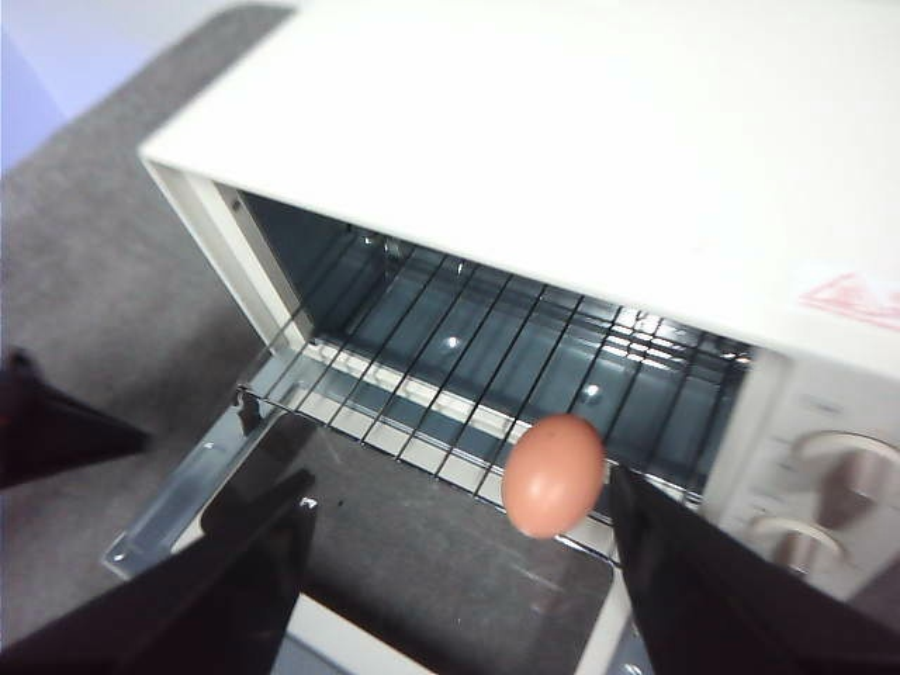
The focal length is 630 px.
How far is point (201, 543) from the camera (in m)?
0.091
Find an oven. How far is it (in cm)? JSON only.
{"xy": [483, 218], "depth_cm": 24.2}
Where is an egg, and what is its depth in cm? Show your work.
Position in the image: (551, 485)
Endpoints: (525, 534), (582, 419)
Size in the image = sqrt((582 - 525)**2 + (534 - 419)**2) = 128 px
Real size ~ 5.5 cm
Depth = focal length * real size / size in the image = 630 * 5.5 / 128 = 27.1 cm
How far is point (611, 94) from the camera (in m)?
0.276
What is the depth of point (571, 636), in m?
0.335
